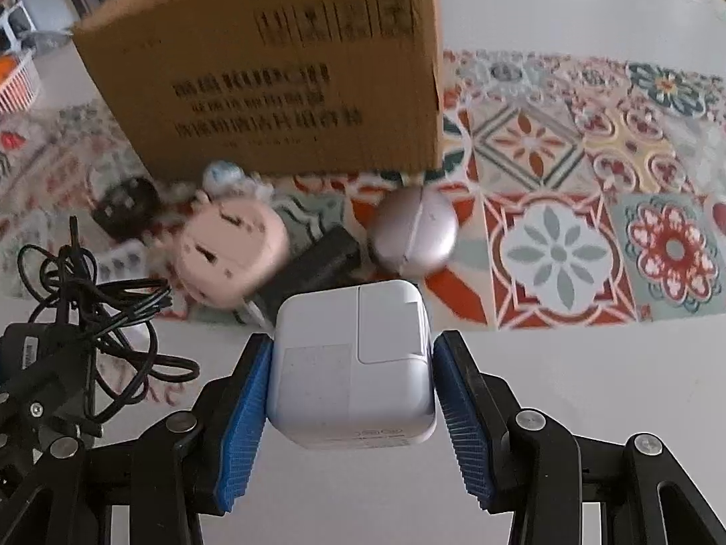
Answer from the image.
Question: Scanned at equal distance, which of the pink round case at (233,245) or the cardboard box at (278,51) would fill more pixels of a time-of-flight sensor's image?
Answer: the cardboard box

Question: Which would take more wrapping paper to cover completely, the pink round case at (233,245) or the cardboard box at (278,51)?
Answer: the cardboard box

